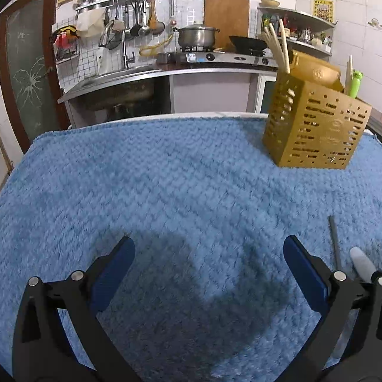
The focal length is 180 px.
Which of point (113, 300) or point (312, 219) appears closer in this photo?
point (113, 300)

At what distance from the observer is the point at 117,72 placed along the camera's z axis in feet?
3.175

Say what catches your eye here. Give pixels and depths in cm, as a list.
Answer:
- sink counter (114, 79): 76.1 cm
- pot (197, 35): 81.0 cm
- gold perforated utensil holder (317, 126): 18.4 cm
- blue towel (148, 182): 21.7 cm

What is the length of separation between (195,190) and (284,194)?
10.8 cm

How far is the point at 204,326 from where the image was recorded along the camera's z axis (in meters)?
0.110

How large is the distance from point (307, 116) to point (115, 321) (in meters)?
0.293

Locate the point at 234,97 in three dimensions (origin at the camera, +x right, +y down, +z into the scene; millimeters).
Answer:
(282, -628, 1067)

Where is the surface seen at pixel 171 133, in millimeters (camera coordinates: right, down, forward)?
(-35, -96, 295)

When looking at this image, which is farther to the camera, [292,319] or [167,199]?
[167,199]

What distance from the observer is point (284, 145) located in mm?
214

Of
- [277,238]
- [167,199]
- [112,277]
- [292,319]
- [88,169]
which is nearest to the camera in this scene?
[112,277]

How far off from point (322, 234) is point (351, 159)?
241 mm

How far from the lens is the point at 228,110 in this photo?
1.139 metres

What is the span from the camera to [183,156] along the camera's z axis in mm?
250

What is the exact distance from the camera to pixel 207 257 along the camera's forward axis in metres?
0.151

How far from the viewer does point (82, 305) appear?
0.050 metres

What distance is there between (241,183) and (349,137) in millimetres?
198

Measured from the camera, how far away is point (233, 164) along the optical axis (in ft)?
0.780
